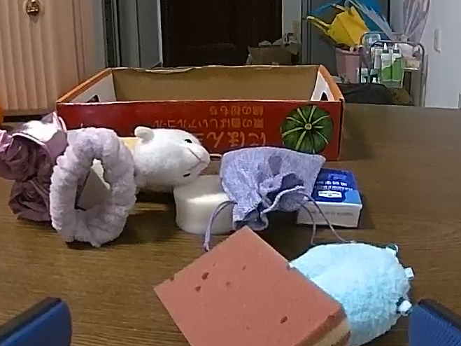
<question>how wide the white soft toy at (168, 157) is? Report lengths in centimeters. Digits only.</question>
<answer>6.0</answer>
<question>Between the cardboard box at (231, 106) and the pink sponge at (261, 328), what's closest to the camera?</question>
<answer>pink sponge</answer>
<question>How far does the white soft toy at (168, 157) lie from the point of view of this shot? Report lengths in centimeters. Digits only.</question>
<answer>40.6</answer>
